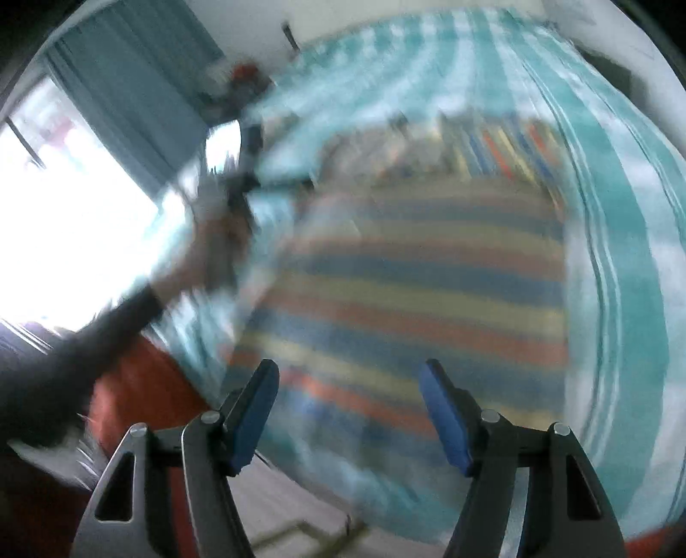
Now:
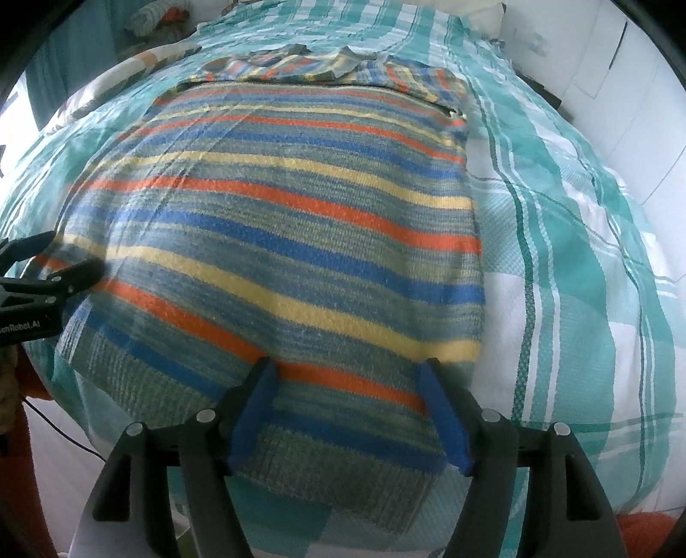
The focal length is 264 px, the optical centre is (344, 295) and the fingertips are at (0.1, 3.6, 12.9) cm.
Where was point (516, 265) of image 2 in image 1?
[590, 366]
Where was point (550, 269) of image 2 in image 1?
[616, 364]
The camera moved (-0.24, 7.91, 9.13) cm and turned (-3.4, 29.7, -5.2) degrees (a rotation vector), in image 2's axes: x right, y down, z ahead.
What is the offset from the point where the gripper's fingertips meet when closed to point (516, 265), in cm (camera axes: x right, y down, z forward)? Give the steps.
Same point in image 1: (590, 366)
Lens distortion: too large to triangulate
Depth by eye ≈ 13.7 cm
Right of the camera ≈ 10.6 cm
Down from the camera ≈ -1.8 cm
From the fingertips = (right, down, depth) - fingertips = (10.6, -1.8, 13.7) - (0.1, 3.6, 12.9) = (10.5, -5.4, 0.8) cm
Would the fingertips close on that exact spot? no
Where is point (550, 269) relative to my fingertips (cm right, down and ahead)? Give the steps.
Same point in image 1: (616, 364)
Lens distortion: too large to triangulate
Depth by eye ≈ 14.0 cm
Right of the camera ≈ 14.1 cm
Down from the camera ≈ -1.8 cm
From the fingertips = (right, down, depth) - fingertips = (14.1, -1.8, 14.0) - (0.1, 3.6, 12.9) = (14.0, -5.4, 1.1) cm
Would the fingertips close on that exact spot? no
